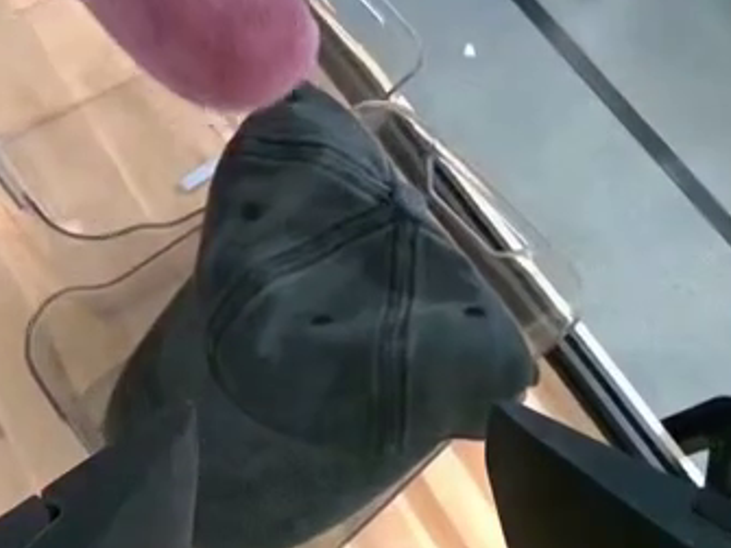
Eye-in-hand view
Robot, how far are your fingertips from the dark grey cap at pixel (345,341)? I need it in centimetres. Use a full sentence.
The separation between the fingertips and the dark grey cap at pixel (345,341) measures 18.2 cm.
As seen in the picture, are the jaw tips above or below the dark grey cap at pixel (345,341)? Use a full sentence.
In the picture, the jaw tips are below the dark grey cap at pixel (345,341).
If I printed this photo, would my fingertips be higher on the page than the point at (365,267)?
No.
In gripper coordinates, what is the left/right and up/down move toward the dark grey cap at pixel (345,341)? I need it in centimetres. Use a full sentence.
To line the gripper up with the dark grey cap at pixel (345,341) in its own frame, it should move 1.3 cm right and 5.9 cm down.
